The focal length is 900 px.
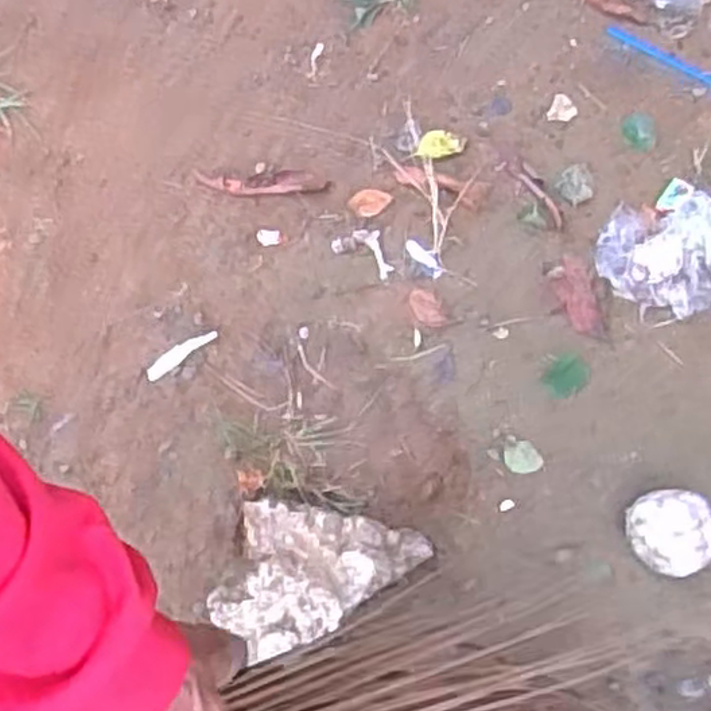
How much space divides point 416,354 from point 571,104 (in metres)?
0.392

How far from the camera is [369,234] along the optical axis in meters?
1.069

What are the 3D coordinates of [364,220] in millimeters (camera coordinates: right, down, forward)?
(11, -164, 1075)

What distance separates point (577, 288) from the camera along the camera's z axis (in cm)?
103.5

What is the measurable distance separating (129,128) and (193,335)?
31.1 cm

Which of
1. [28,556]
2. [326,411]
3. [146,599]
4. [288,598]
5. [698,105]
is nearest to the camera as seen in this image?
[28,556]

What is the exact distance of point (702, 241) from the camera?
1.028 meters

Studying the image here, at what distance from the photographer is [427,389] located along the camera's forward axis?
100.4cm

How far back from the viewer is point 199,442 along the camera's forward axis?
3.273 ft

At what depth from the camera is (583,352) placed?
1011 millimetres

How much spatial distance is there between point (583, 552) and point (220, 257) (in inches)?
20.50

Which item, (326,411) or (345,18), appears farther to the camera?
(345,18)

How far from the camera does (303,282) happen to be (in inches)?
41.66

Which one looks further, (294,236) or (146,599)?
(294,236)

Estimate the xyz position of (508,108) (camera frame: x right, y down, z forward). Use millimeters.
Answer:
(195, -315, 1117)

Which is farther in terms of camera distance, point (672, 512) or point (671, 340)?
point (671, 340)

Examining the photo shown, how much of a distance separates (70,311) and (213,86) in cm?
34.8

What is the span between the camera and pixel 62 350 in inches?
40.79

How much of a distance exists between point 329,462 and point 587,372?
30.3 centimetres

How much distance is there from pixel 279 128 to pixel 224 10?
20.9cm

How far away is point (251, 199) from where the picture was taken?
1.088 metres

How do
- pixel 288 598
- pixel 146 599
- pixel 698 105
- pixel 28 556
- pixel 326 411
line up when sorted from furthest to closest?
pixel 698 105
pixel 326 411
pixel 288 598
pixel 146 599
pixel 28 556

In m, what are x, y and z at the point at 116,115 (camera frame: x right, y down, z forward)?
(-0.312, -0.314, 1.152)
